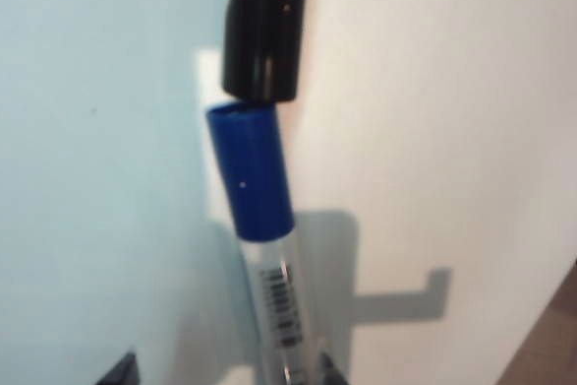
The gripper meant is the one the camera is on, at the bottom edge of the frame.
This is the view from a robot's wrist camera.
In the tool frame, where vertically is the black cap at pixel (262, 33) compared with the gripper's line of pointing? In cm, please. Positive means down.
-6.3
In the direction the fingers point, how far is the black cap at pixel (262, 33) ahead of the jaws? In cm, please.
3.1
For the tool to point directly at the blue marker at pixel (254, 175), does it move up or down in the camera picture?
up
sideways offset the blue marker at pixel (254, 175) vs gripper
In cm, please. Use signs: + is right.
0.5
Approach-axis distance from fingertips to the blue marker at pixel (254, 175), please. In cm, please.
2.8
